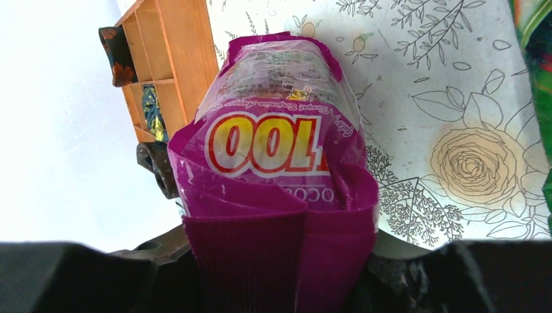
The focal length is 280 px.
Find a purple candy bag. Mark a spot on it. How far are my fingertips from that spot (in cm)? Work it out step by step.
Where the fingertips would meet: pixel (277, 194), depth ≈ 14.9 cm
Purple candy bag: pixel (278, 186), depth ≈ 6.7 cm
Forward = object depth - fingertip depth = 6.7 - 14.9 = -8.2 cm
Right of the fingertips ≈ 0.1 cm
Down from the fingertips ≈ -1.2 cm
Straight-line distance = sqrt(forward^2 + right^2 + down^2) = sqrt((-8.2)^2 + 0.1^2 + (-1.2)^2) = 8.3 cm
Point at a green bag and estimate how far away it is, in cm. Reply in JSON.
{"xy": [534, 48], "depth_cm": 8.8}
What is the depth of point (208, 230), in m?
0.06
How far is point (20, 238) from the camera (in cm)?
53.8
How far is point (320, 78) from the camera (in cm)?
10.1
